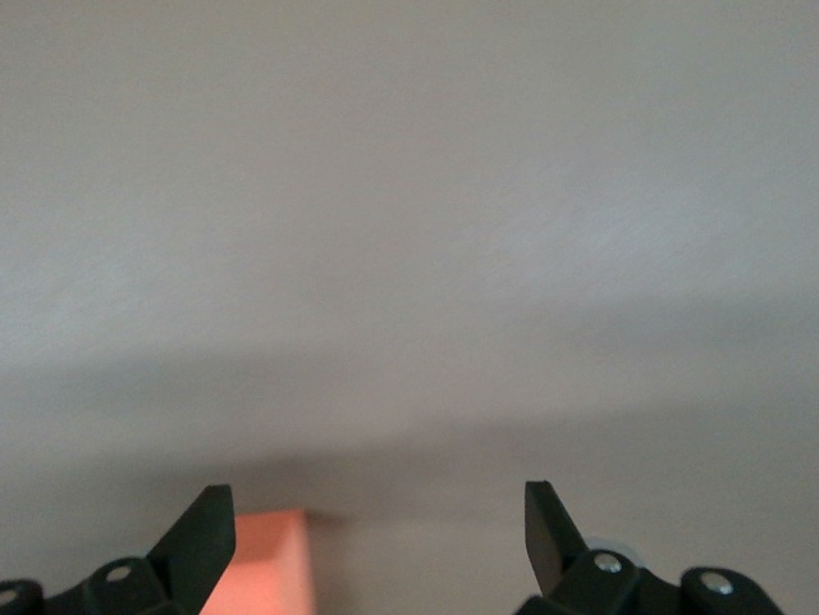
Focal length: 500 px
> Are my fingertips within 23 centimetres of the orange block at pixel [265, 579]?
Yes
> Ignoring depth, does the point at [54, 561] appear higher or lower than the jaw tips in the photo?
Lower
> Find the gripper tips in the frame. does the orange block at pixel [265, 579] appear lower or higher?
Lower
